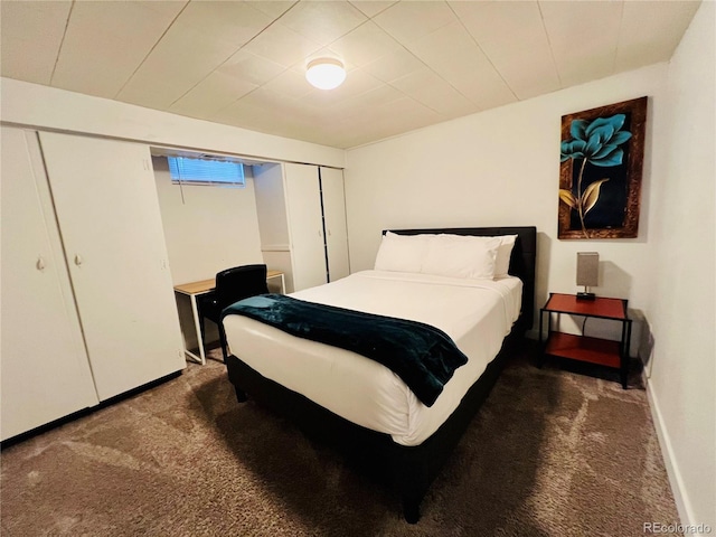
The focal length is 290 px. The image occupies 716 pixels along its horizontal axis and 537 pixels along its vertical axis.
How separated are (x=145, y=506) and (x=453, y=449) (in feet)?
5.06

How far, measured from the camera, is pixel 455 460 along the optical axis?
1504mm

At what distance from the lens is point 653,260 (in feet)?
7.04

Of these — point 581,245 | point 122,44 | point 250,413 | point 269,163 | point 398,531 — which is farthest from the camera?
point 269,163

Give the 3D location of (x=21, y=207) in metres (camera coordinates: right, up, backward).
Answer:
(-2.15, 0.39, -1.84)

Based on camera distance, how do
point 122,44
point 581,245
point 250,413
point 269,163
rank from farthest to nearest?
point 269,163 → point 581,245 → point 250,413 → point 122,44

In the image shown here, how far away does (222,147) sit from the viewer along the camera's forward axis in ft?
9.20

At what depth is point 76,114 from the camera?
2.00 m

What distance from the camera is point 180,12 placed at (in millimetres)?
1347

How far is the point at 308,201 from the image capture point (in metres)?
3.68

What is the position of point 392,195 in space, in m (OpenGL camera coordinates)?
(0.44, 0.94, -3.66)

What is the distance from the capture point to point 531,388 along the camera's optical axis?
2076mm

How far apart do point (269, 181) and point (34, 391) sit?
2711 millimetres

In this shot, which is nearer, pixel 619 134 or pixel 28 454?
pixel 28 454

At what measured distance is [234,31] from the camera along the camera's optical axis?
1.50 m

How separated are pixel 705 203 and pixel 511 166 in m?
1.68

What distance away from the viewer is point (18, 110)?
178 centimetres

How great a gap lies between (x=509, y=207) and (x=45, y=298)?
3.79 metres

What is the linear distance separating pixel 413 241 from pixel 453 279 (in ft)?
2.19

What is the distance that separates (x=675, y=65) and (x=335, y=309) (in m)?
2.65

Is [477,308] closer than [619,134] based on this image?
Yes

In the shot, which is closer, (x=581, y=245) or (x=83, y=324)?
(x=83, y=324)

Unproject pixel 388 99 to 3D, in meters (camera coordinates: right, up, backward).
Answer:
(0.26, 1.44, -2.43)
